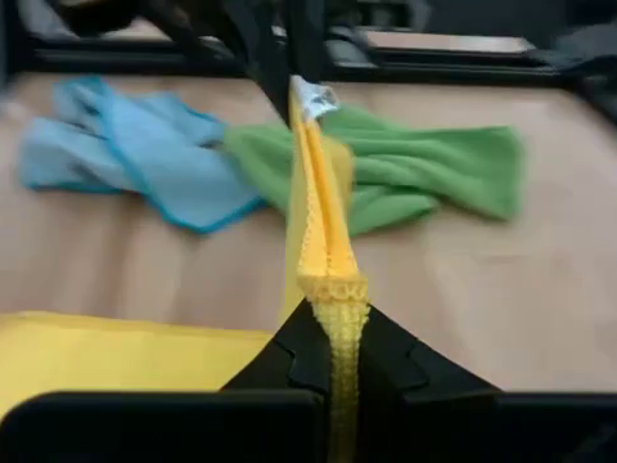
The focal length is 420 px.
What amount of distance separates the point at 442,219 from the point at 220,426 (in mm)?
350

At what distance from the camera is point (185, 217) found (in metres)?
0.322

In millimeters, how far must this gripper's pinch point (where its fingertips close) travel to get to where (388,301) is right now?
197

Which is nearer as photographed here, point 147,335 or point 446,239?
point 147,335

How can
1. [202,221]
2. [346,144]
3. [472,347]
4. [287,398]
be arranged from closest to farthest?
[287,398]
[472,347]
[202,221]
[346,144]

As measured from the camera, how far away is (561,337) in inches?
11.52

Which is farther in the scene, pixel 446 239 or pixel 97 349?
pixel 446 239

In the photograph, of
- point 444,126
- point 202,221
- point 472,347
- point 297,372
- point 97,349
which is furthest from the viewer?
point 444,126

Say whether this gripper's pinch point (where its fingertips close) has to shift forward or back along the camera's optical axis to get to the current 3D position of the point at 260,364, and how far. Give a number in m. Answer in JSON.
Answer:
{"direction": "back", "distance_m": 0.044}

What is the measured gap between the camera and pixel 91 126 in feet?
1.086

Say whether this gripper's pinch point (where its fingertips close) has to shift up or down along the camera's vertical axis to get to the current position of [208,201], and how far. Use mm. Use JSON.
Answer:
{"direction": "up", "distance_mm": 44}

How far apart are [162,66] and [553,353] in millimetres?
472

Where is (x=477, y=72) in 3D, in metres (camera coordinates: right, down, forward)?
(0.212, -0.201, 0.536)

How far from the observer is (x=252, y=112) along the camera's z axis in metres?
0.445

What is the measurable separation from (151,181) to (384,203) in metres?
0.193

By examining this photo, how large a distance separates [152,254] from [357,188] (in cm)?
17.2

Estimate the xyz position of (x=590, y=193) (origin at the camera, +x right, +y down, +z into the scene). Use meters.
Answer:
(0.268, -0.036, 0.408)

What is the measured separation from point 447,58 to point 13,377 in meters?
0.573

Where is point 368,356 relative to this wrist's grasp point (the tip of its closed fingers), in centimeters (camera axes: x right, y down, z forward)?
(0.5, 0.2, -3.9)

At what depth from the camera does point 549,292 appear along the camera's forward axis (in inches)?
12.56

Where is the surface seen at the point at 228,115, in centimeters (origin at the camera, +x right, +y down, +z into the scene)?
(-8.5, -12.3, 43.7)

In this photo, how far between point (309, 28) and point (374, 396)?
0.149m

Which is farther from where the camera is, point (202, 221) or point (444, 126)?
point (444, 126)

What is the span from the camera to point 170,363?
0.240 metres

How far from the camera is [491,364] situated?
0.272 metres

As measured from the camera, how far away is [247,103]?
1.496 feet

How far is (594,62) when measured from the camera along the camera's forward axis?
572 mm
